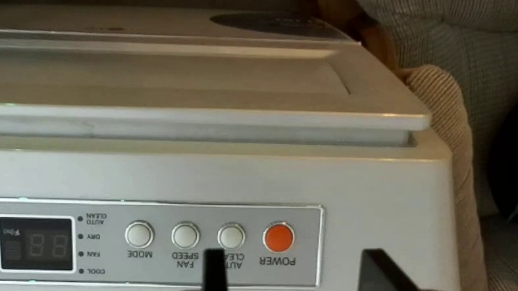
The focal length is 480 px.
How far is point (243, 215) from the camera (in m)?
0.268
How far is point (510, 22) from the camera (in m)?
0.578
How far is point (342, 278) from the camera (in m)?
0.277
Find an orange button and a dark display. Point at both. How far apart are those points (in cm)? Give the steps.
Orange button: pixel (280, 233), depth: about 27.0 cm
Dark display: pixel (37, 238), depth: about 26.7 cm
Offset in the image plane: about 13.5 cm
Depth offset = 27.0 - 26.7 = 0.3 cm
Distance = sqrt(offset in the image plane^2 + depth offset^2) = sqrt(13.5^2 + 0.3^2) = 13.5 cm
